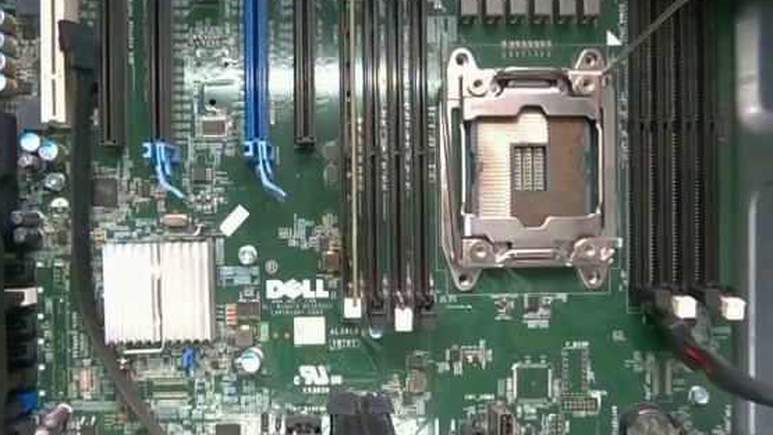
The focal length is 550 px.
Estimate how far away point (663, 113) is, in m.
0.233
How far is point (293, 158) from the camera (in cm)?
23.6
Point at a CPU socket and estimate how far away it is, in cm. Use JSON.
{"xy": [527, 134], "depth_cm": 23.4}
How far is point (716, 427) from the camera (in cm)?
24.0
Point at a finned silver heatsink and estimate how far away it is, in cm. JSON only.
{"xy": [158, 283], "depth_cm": 22.8}
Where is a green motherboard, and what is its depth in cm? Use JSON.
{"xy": [542, 353], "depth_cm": 23.8}
